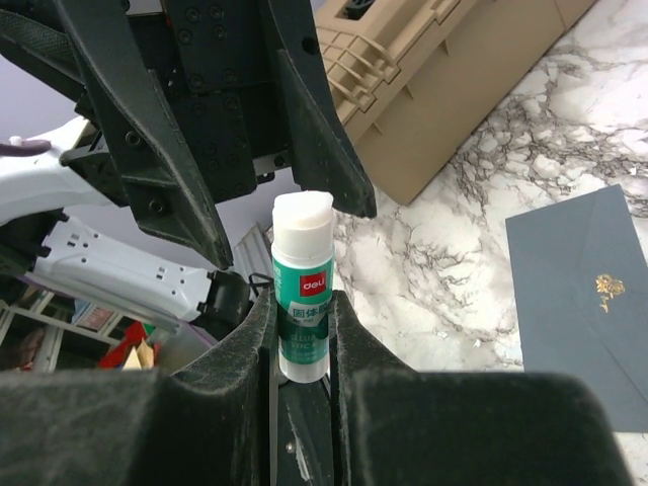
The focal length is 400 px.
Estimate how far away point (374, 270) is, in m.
0.555
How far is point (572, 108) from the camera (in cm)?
45.6
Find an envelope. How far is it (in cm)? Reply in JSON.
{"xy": [579, 268], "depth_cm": 36.8}
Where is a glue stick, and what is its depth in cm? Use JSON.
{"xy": [302, 215], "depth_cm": 10.6}
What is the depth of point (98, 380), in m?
0.034
